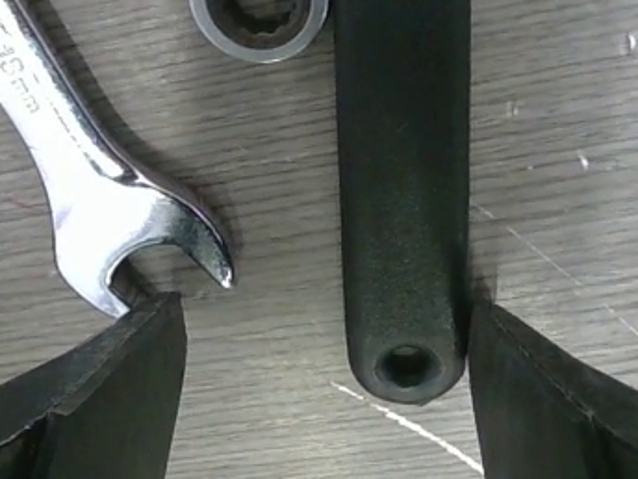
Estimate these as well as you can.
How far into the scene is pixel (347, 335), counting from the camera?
5.8 in.
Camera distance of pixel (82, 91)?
5.1 in.
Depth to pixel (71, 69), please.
5.0 in.
